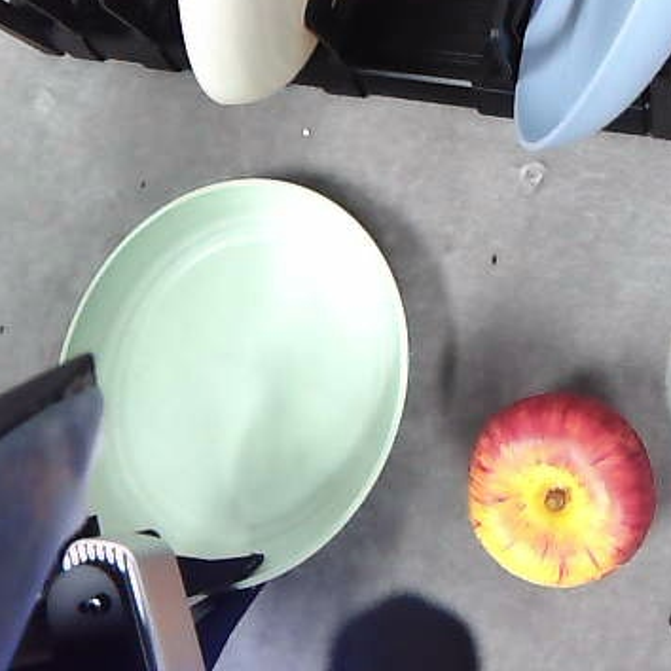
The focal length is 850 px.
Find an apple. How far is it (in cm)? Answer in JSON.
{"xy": [560, 467], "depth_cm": 31.2}
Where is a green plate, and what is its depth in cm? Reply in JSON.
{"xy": [239, 325], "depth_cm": 44.8}
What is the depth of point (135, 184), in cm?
50.0
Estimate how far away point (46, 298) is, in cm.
50.3
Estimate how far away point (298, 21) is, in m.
0.377
